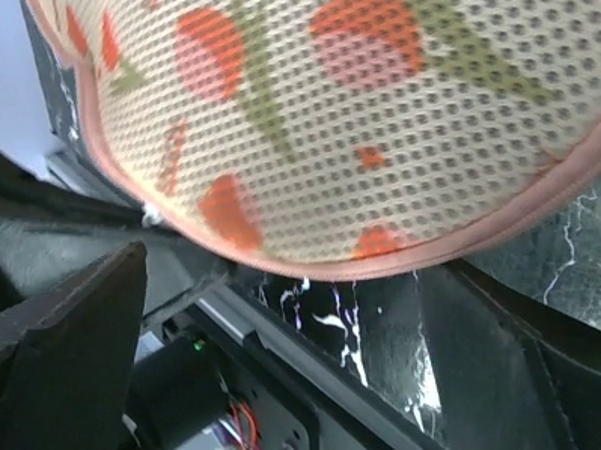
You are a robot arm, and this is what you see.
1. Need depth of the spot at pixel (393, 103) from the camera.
The spot at pixel (393, 103) sits about 12.2 cm away.
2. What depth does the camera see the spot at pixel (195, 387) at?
Maybe 37.9 cm.
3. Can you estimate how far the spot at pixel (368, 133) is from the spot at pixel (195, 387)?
roughly 29.0 cm
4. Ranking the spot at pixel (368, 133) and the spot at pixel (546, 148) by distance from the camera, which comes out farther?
Farther: the spot at pixel (368, 133)
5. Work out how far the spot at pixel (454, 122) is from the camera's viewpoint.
11.4 cm, roughly.
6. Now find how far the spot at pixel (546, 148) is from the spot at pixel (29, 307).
Approximately 9.5 cm.
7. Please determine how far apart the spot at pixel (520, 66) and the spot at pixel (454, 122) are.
roughly 1.6 cm
